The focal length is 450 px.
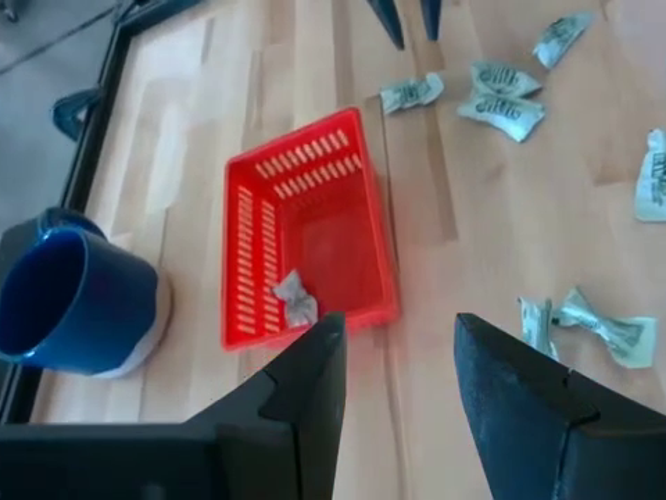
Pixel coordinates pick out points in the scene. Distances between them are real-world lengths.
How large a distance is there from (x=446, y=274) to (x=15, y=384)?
1.296ft

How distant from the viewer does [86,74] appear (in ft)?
8.75

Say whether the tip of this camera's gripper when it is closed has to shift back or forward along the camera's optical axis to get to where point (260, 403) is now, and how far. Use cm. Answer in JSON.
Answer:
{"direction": "back", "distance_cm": 4.5}

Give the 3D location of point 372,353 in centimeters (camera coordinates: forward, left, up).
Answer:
(29.1, -2.6, -6.7)

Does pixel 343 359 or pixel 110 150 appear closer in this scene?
pixel 343 359

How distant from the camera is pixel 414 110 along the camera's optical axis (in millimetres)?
359

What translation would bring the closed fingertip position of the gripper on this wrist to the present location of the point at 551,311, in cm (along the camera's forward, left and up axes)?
(13.2, -10.4, -1.4)

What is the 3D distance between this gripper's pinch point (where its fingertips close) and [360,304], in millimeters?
197

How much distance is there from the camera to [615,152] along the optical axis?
270 mm

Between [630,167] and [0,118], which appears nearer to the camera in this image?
[630,167]

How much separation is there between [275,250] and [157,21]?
0.46 meters

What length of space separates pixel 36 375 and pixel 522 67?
49.8 cm

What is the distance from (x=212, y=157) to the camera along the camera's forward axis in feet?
1.48

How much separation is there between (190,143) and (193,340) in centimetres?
21.8

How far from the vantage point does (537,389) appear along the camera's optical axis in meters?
0.07

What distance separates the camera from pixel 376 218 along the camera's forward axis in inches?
10.41

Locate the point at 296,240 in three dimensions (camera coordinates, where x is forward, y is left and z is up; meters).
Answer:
(0.357, 0.028, 0.007)

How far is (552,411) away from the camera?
0.06m

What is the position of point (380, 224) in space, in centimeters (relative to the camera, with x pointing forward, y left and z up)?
(26.9, -2.9, 1.5)

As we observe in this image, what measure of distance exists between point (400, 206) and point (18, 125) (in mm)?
3198

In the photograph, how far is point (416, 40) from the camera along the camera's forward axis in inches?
15.32

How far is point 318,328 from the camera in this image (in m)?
0.10

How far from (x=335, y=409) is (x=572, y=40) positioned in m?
0.34

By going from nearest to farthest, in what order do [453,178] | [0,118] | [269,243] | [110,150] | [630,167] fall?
1. [630,167]
2. [453,178]
3. [269,243]
4. [110,150]
5. [0,118]

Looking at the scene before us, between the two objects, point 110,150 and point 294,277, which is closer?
point 294,277

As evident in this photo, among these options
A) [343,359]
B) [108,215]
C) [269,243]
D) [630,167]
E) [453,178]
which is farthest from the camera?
[108,215]

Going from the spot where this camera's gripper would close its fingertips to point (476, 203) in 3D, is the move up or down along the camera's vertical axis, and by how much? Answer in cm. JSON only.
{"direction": "up", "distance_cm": 5.2}
